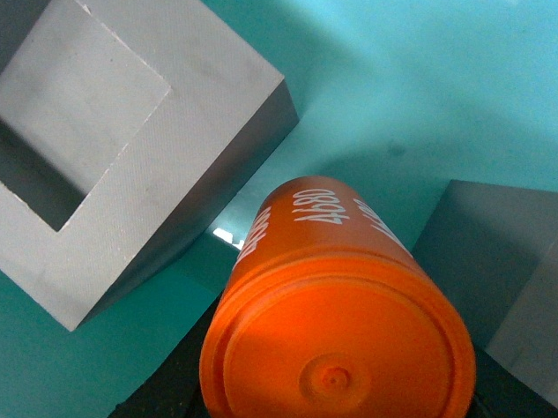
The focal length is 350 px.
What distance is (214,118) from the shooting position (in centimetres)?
8.7

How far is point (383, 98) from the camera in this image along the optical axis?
15.7cm

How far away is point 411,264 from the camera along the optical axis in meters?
0.06

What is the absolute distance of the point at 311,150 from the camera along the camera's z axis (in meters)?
0.16

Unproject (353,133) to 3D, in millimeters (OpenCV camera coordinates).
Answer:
(34, -34, 160)

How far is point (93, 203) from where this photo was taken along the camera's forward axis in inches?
3.66

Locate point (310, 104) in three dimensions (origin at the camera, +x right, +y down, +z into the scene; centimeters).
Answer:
(1.4, -4.8, 16.0)

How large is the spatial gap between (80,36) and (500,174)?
16.9 cm

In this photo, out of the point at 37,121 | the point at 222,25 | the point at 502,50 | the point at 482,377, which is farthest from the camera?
the point at 502,50

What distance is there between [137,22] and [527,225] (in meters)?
0.11

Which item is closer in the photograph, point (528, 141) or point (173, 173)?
point (173, 173)

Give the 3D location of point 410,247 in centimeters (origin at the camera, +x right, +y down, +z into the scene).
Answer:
(6.1, 1.8, 16.2)

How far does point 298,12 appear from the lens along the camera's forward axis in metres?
0.16

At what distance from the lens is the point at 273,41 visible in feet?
0.52

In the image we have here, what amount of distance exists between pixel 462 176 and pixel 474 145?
0.047ft

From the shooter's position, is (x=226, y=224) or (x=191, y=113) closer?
(x=191, y=113)

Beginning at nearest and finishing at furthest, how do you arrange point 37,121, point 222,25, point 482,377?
point 482,377 → point 222,25 → point 37,121

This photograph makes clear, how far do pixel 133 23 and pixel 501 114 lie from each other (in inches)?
5.87

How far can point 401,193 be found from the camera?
0.527 ft

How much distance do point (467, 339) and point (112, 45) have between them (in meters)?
0.11

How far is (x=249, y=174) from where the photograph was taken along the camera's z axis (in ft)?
0.50

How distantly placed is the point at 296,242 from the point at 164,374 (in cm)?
3.4

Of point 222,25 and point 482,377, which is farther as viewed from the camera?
point 222,25
